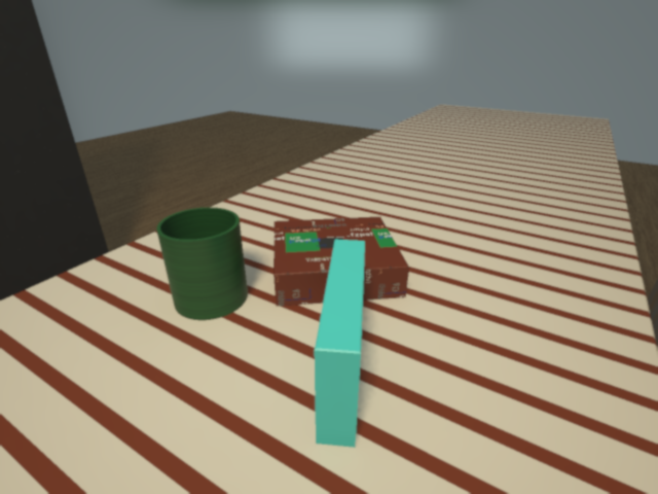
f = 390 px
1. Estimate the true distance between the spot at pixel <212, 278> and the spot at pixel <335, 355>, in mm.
166
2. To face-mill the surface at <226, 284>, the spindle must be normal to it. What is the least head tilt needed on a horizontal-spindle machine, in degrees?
0
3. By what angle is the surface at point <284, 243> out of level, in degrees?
0
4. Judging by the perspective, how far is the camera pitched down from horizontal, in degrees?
29
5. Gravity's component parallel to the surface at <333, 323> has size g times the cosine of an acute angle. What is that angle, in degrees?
90
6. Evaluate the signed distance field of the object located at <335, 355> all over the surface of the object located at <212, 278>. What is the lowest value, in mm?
88
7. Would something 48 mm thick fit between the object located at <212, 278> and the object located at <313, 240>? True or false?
False
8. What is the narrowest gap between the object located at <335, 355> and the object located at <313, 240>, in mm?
20
